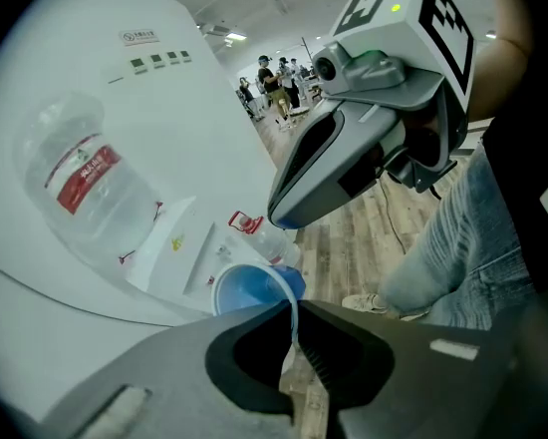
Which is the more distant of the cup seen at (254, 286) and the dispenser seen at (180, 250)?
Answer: The dispenser
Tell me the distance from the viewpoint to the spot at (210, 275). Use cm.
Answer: 47.8 cm
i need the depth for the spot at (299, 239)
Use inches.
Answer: 48.1 in
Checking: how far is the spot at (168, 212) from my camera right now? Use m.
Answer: 0.436 m
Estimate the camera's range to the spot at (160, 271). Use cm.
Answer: 31.3 cm
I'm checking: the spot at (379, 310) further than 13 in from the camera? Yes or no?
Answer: Yes
